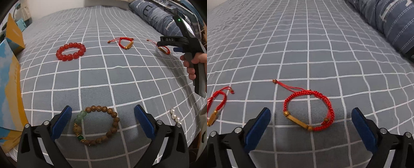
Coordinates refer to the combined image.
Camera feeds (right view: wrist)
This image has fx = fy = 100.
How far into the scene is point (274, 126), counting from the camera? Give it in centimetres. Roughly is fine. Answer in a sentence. Point (274, 126) lies at roughly 12 centimetres from the camera.
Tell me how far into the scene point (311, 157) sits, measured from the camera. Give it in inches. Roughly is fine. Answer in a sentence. The range from the camera to point (311, 157) is 4 inches.
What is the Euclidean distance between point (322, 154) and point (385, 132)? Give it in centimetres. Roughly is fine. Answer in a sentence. The vector from point (322, 154) to point (385, 132) has a length of 8 centimetres.
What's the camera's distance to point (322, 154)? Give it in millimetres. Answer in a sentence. The depth of point (322, 154) is 109 millimetres.
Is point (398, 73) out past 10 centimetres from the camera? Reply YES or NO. YES
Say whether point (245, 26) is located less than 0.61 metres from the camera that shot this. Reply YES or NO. YES
